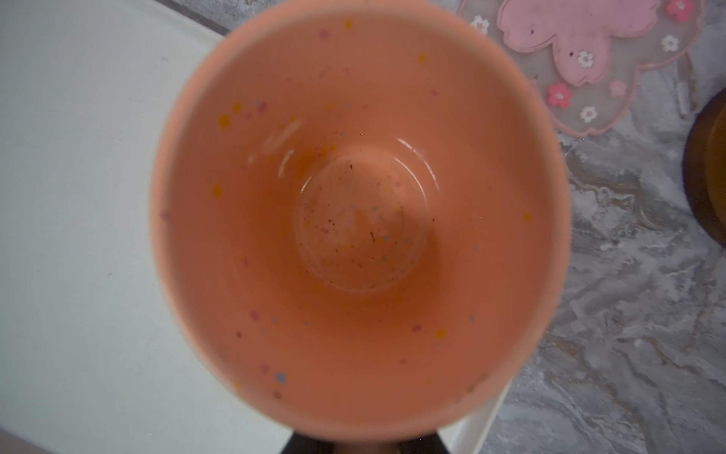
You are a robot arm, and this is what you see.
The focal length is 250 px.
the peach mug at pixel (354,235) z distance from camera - 13 cm
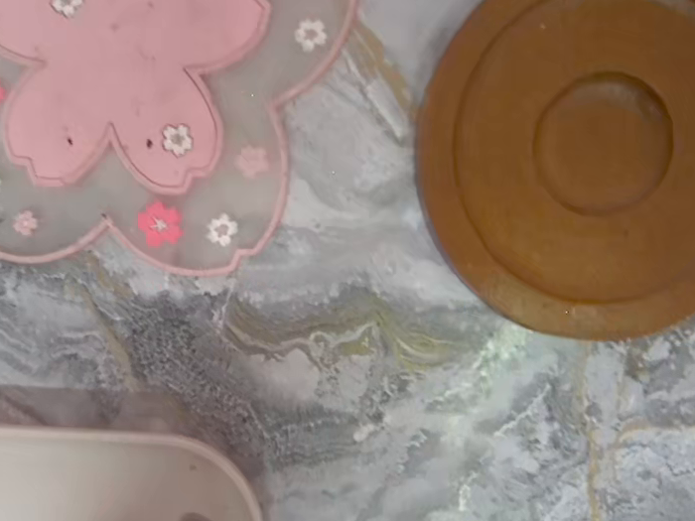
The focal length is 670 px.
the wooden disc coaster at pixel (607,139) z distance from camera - 22 cm
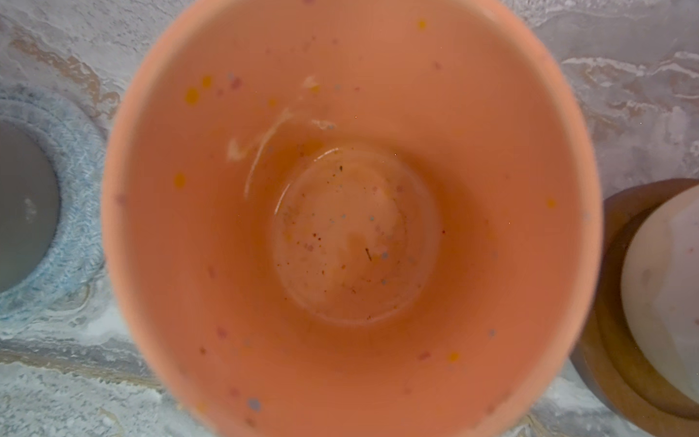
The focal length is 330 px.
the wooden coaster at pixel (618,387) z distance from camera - 14 cm
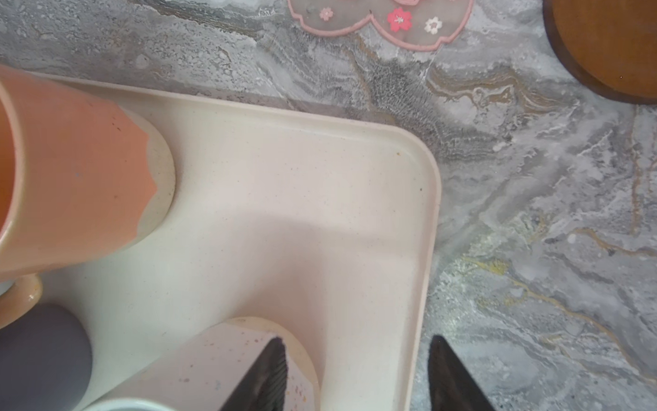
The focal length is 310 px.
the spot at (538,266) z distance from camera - 17 cm
